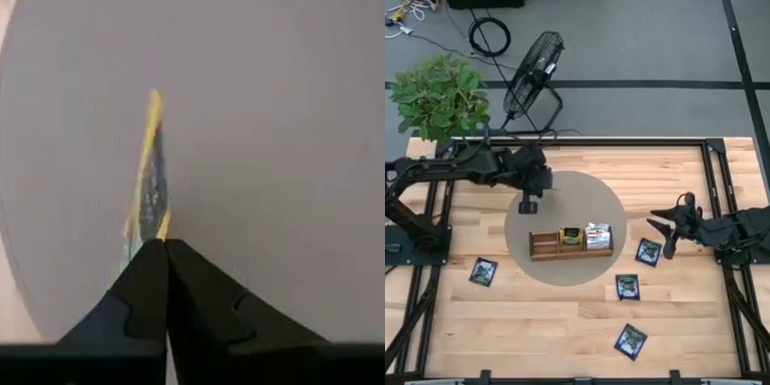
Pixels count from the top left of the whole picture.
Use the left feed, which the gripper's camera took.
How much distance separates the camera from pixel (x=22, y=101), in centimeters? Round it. Approx. 21 cm
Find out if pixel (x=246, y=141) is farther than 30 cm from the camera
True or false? False
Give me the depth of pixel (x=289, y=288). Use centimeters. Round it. Approx. 19 cm
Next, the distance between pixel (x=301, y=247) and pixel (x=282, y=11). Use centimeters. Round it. Approx. 10 cm
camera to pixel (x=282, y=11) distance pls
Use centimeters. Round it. Approx. 20 cm
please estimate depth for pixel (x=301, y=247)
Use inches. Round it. Approx. 7 in
